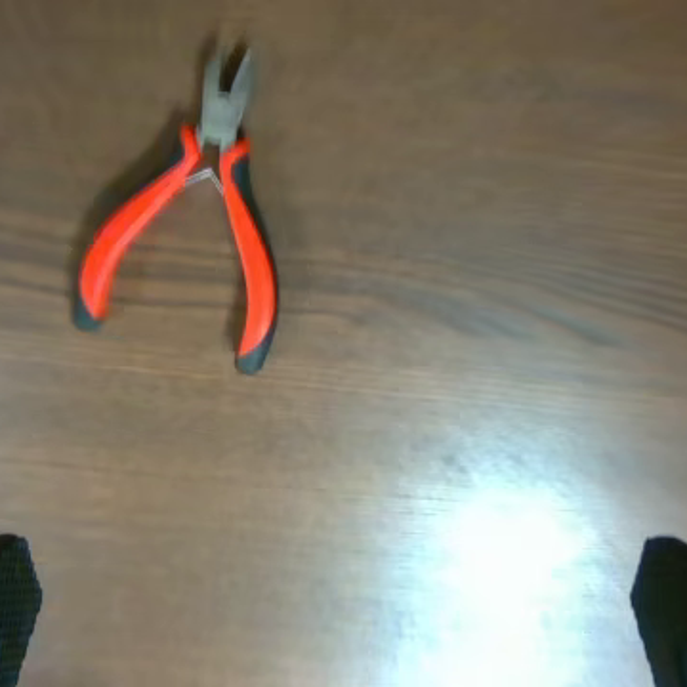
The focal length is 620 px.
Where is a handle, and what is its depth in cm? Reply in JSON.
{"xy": [136, 212], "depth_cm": 21.0}
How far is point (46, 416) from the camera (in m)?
0.245
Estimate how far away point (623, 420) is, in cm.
25.3
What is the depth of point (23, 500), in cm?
25.7
